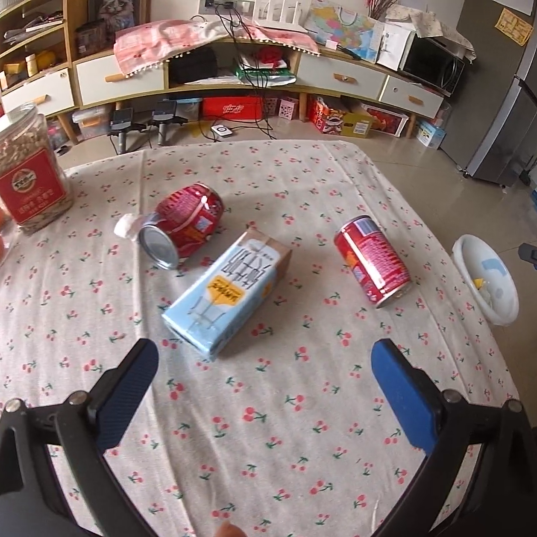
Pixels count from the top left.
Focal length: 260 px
### please estimate depth for the dented red can near [183, 231]
[mm] Reply in plain English.
It's roughly 236 mm from the lens.

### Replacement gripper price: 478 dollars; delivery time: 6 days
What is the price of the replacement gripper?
478 dollars

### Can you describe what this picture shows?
A two-jawed gripper reaches over a table with a cherry-patterned cloth holding two red cans, a light blue carton and a clear jar, with cabinets and a refrigerator in the background.

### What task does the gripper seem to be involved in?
Picking up items from a table

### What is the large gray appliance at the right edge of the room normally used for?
Keeping food cold

### Any idea how wide the milk carton near [228, 291] is, in mm? Reply in plain English.
I'd put it at 50 mm.

### i need the depth for the milk carton near [228, 291]
[mm] Reply in plain English.
About 203 mm from the camera.

